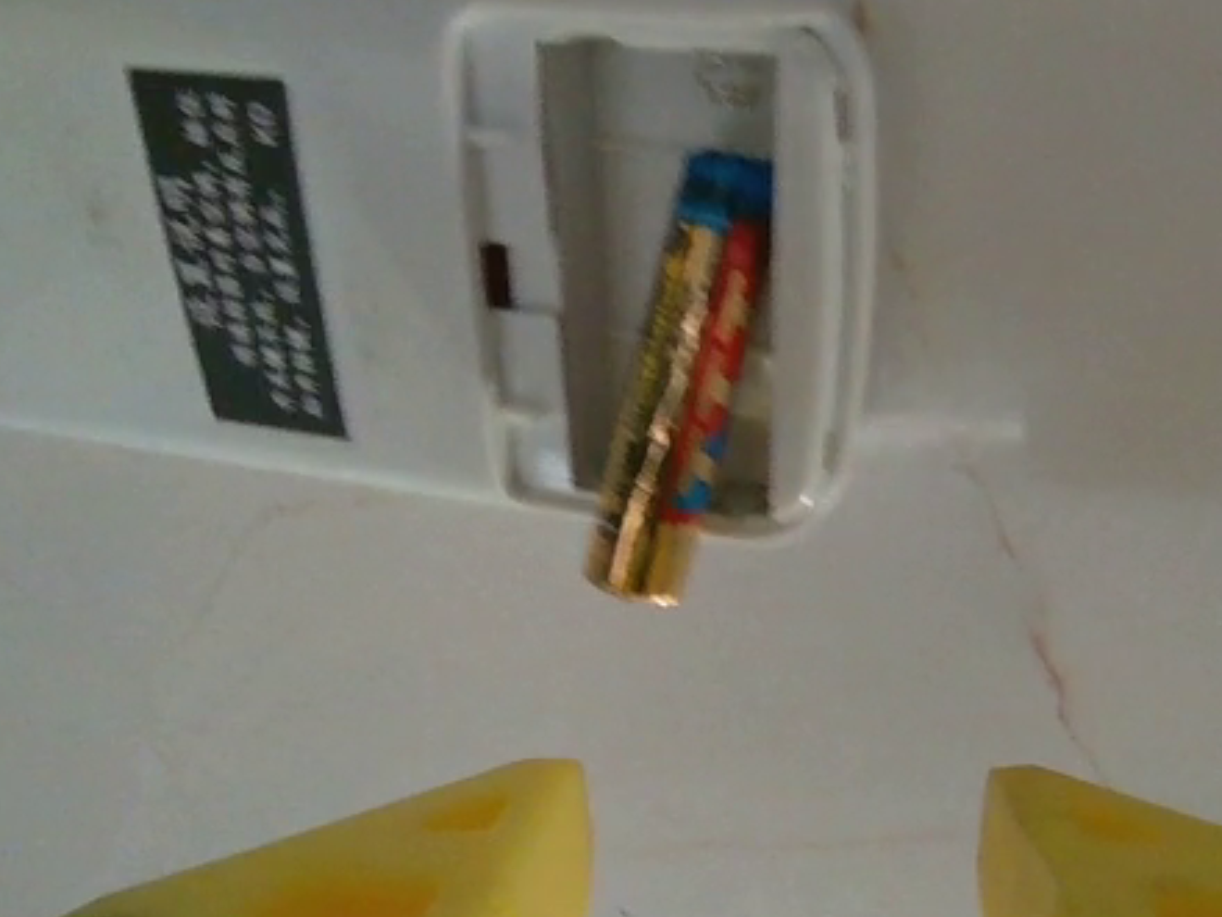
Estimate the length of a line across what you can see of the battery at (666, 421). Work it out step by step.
True span ≈ 4.4 cm
Edge pixels: (625, 598), (729, 155)
Apparent span = √((729 - 625)² + (598 - 155)²) = 455 px
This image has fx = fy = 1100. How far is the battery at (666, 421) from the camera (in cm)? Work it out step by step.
Distance = focal length × true span / apparent span = 1100 × 4.4 / 455 = 10.6 cm
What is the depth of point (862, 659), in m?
0.132
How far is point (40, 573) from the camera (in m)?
0.165
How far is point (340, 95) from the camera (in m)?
0.097
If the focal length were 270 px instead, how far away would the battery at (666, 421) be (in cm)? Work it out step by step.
Distance = focal length × true span / apparent span = 270 × 4.4 / 455 = 2.6 cm
